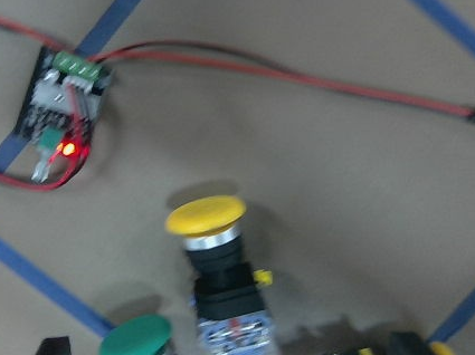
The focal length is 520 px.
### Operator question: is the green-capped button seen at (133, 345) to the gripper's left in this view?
yes

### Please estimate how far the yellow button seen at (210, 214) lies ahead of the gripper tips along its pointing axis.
approx. 8.0 centimeters

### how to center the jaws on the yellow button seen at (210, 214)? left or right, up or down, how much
left: 0.1 centimeters, up: 2.4 centimeters

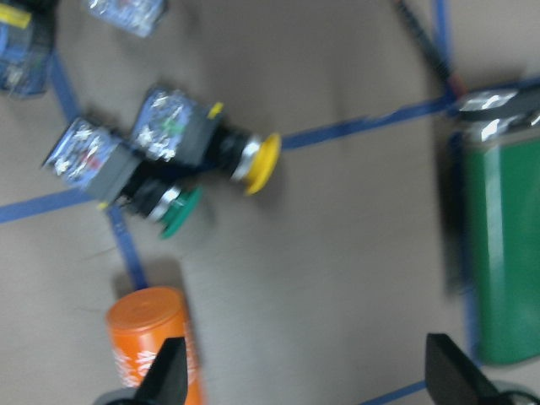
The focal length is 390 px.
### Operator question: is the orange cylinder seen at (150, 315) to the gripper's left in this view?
yes

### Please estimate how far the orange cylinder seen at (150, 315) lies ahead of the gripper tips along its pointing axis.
approx. 7.2 centimeters

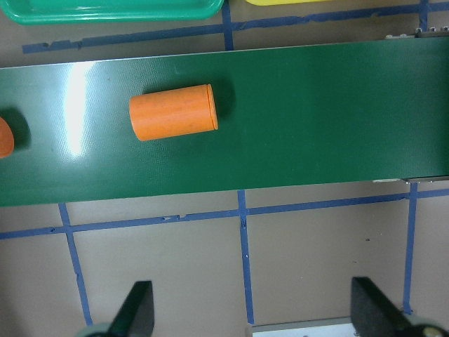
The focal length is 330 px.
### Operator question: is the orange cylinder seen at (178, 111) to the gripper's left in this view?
yes

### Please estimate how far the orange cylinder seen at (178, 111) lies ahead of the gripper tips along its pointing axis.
approx. 16.7 centimeters

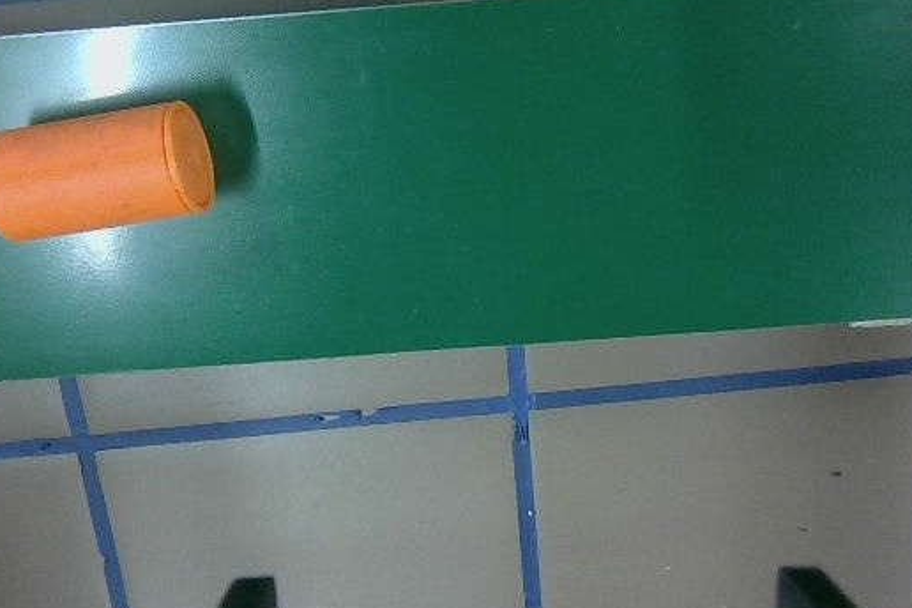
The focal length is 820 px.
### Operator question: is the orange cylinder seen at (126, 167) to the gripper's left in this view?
yes

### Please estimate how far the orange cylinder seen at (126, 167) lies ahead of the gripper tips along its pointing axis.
approx. 17.3 centimeters

